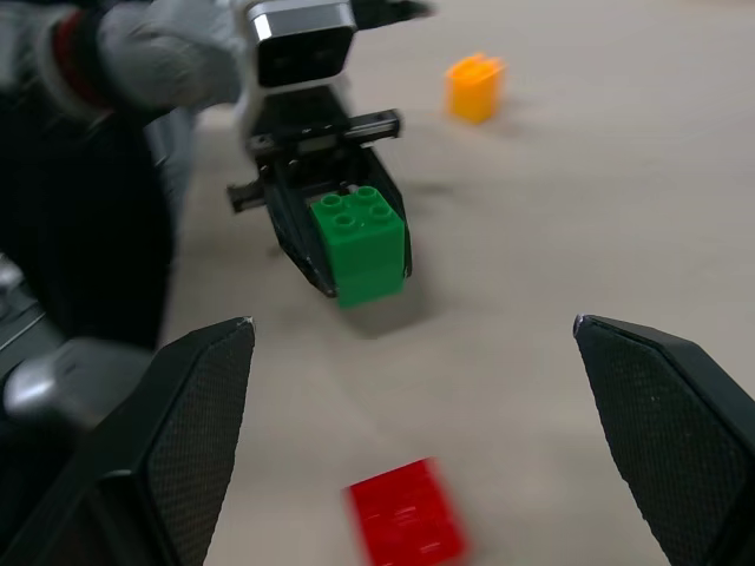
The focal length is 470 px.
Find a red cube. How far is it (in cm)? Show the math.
Location: (407, 517)
Edges: (362, 538), (451, 505)
Span in the image = √((451 - 362)² + (538 - 505)²) = 95 px
Real span ≈ 2.9 cm
Depth = focal length · real span / span in the image = 470 · 2.9 / 95 = 14.3 cm
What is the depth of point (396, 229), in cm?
19.3
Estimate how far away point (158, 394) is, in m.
0.066
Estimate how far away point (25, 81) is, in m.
0.293
